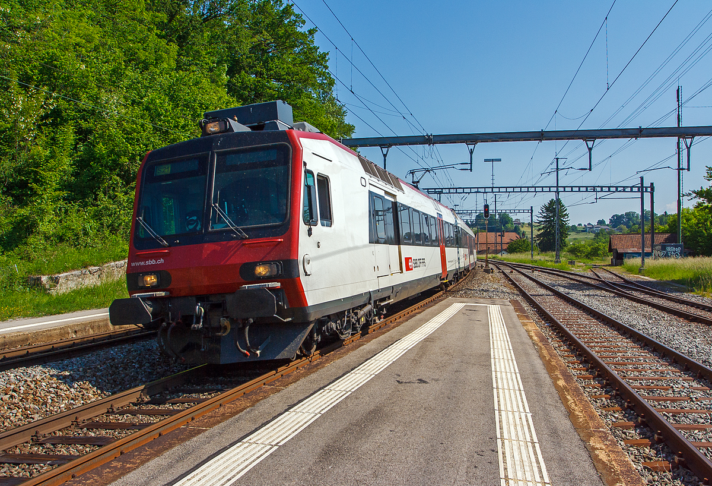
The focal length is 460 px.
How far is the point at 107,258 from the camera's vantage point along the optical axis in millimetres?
15992

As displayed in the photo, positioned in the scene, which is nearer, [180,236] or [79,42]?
[180,236]

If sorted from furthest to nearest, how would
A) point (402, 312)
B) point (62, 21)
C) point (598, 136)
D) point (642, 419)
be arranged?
point (62, 21) → point (598, 136) → point (402, 312) → point (642, 419)

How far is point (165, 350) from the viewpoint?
595cm

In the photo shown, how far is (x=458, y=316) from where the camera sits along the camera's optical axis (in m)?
12.1

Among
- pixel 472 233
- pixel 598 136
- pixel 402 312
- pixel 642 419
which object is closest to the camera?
pixel 642 419

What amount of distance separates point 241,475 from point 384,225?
6.00 meters

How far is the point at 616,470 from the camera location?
368 centimetres

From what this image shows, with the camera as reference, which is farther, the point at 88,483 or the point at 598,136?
the point at 598,136

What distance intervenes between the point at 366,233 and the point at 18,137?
17.6 metres

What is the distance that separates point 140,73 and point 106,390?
21234 mm

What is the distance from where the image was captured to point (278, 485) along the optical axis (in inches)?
131

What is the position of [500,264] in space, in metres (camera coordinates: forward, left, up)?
(54.56, -17.30, -2.52)

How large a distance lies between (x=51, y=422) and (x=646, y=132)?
69.4 feet

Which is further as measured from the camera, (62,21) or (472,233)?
(472,233)

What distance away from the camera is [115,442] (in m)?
3.88

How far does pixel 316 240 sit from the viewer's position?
589 centimetres

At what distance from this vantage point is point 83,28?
2258 cm

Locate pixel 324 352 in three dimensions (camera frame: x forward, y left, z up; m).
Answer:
(7.58, 0.53, -1.81)

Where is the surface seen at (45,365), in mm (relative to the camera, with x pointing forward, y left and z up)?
(6527, 4441, -1747)

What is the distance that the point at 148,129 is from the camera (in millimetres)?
20047

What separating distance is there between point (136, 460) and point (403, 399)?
283 centimetres

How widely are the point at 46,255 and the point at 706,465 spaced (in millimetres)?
17839
